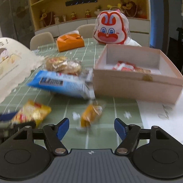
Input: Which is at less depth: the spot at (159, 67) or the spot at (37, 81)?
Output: The spot at (37, 81)
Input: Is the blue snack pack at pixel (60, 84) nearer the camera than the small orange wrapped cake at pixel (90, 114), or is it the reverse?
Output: The small orange wrapped cake
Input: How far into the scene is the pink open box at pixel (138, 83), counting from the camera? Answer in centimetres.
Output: ~18.9 cm
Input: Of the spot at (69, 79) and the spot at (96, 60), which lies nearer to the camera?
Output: The spot at (69, 79)
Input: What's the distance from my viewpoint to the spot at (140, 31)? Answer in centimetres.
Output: ~112.4 cm
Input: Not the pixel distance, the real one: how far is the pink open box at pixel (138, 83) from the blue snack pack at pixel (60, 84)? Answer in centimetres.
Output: ~15.4 cm
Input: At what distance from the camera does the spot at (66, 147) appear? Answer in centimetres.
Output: ~15.0 cm
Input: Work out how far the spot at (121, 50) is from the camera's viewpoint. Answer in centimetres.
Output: ~33.2 cm
